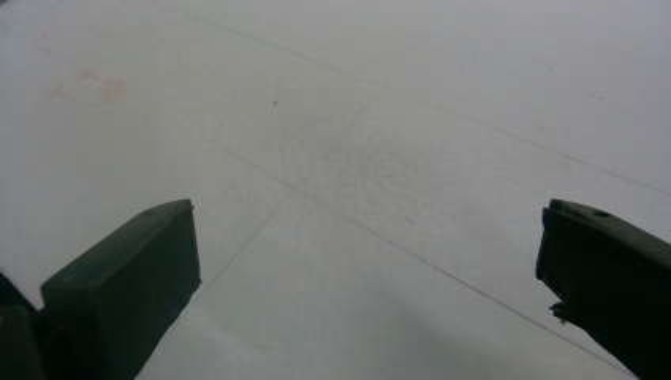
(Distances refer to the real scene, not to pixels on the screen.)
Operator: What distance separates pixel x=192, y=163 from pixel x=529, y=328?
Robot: 0.180 m
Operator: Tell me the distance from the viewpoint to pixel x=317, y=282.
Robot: 0.150 m
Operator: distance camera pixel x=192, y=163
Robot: 0.191 m
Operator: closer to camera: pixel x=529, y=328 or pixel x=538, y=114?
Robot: pixel x=529, y=328
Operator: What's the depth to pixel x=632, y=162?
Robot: 0.175 m
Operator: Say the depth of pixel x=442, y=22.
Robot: 0.256 m
